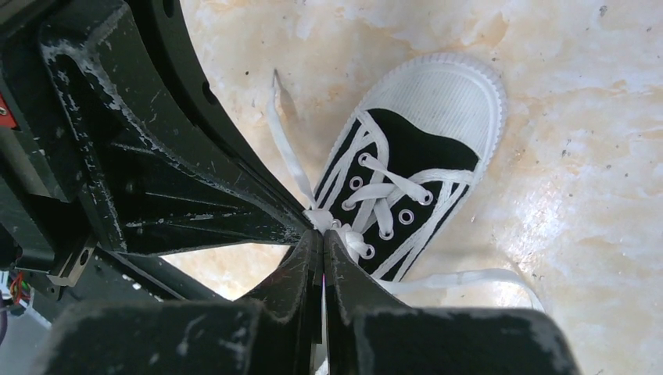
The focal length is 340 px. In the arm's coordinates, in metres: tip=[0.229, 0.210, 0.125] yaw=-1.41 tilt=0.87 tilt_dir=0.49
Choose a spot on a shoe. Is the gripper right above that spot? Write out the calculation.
Shoe: pixel (417, 141)
Going straight down, the gripper lands at: (354, 221)
Gap right in the picture ≈ 0.033 m
Gap up in the picture ≈ 0.046 m
Picture right, in the arm's axes = (cos(yaw), sin(yaw)) = (cos(-1.41), sin(-1.41)) = (0.160, -0.987)
Picture up, in the arm's axes = (-sin(yaw), cos(yaw)) = (0.987, 0.160)
Move = gap right * picture right + gap up * picture up = 0.033 * (0.160, -0.987) + 0.046 * (0.987, 0.160) = (0.051, -0.025) m
Goal = tip + move = (0.229, 0.210) + (0.051, -0.025) = (0.280, 0.185) m
Length of the move = sqrt(0.051^2 + (-0.025)^2) = 0.057 m
Lined up (within 0.02 m)? 0.057 >= 0.02, so no
